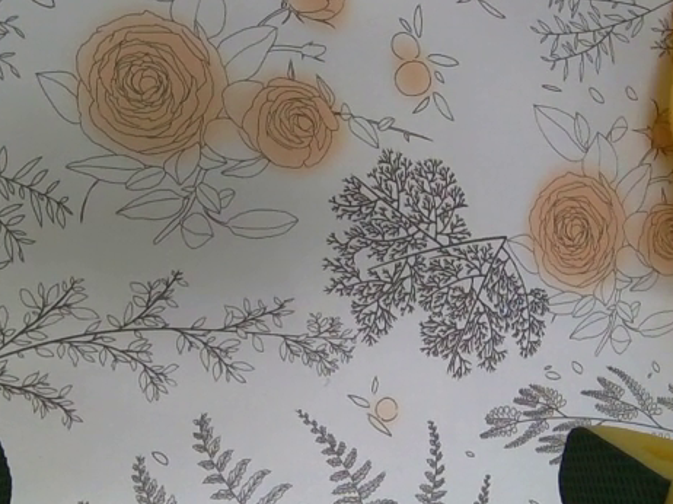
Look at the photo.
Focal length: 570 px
[request] How far are the fingers' ends from the flower-and-fern table cover at (277, 211), in inches? Round it. Reply in plain English.
[reply] Distance is 3 in.
